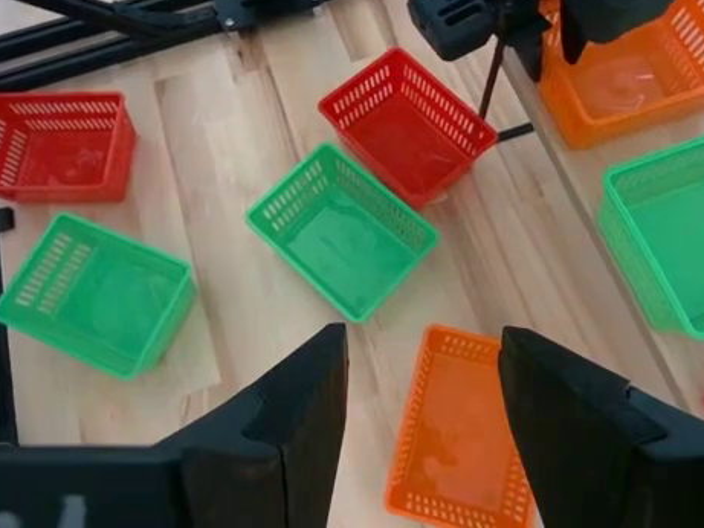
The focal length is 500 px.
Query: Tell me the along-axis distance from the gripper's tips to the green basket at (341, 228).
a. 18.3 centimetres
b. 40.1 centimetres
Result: b. 40.1 centimetres
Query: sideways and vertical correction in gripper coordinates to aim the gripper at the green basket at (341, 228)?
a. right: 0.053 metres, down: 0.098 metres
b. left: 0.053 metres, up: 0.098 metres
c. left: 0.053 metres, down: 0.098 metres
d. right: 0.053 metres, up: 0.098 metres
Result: c. left: 0.053 metres, down: 0.098 metres
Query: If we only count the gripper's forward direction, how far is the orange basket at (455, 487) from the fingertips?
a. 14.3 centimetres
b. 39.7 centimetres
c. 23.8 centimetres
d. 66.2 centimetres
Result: c. 23.8 centimetres
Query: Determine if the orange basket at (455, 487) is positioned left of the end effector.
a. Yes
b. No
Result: b. No
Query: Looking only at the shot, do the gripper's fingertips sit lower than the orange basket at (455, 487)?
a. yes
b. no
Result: b. no
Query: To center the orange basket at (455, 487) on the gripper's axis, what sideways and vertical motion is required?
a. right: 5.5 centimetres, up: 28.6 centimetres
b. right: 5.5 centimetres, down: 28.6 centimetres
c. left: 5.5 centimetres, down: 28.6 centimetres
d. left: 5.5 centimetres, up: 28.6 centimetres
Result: b. right: 5.5 centimetres, down: 28.6 centimetres
